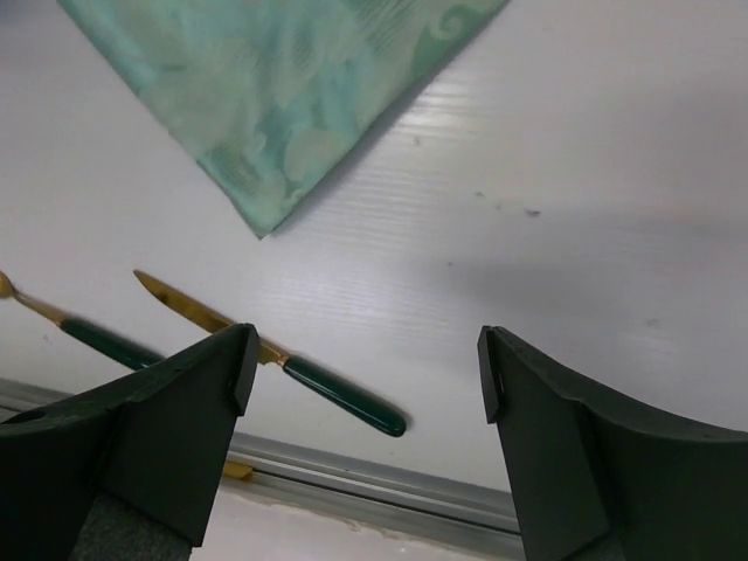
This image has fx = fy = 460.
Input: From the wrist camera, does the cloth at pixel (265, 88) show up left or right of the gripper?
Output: left
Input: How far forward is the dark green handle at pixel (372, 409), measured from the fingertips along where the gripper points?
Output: around 3.2 cm
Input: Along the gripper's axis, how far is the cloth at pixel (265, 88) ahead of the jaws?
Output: around 13.5 cm
